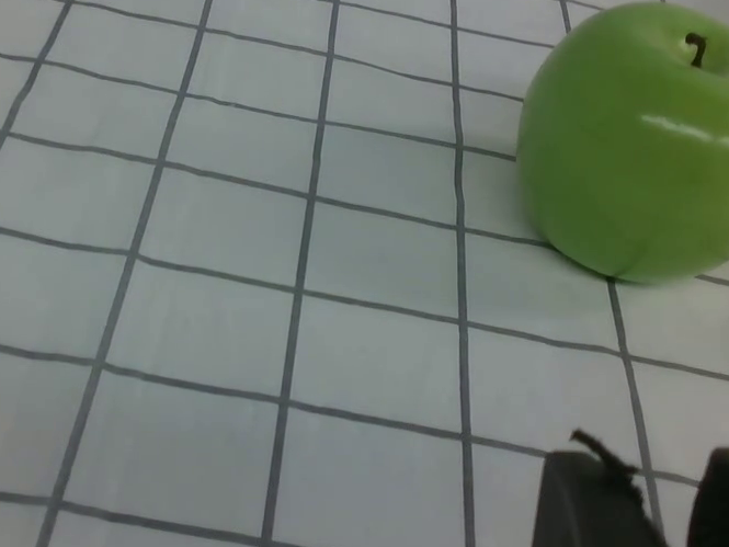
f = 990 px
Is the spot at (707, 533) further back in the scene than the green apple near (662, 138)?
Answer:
no
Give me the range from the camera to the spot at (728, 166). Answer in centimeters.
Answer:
about 27.0 cm
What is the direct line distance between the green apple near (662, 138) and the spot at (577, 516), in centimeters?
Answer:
about 18.6 cm
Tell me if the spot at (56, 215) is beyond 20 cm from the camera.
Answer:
yes
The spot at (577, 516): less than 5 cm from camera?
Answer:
no
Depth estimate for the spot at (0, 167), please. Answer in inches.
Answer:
about 11.0 in
